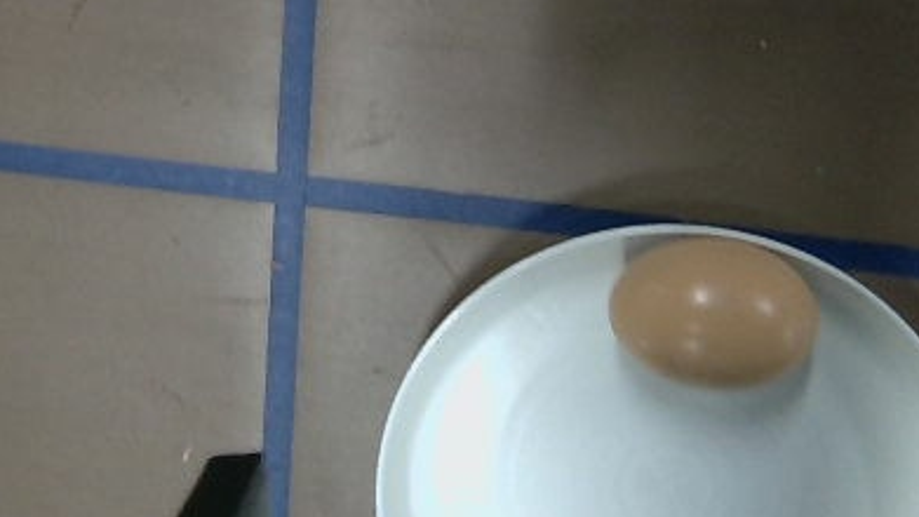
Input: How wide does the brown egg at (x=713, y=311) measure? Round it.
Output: 6 centimetres
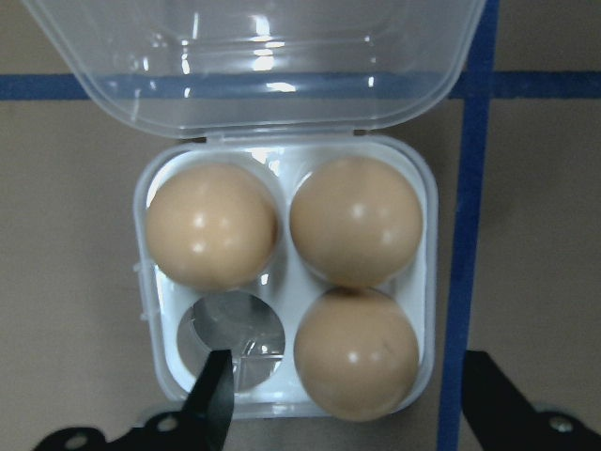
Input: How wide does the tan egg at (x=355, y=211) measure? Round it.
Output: 4 centimetres
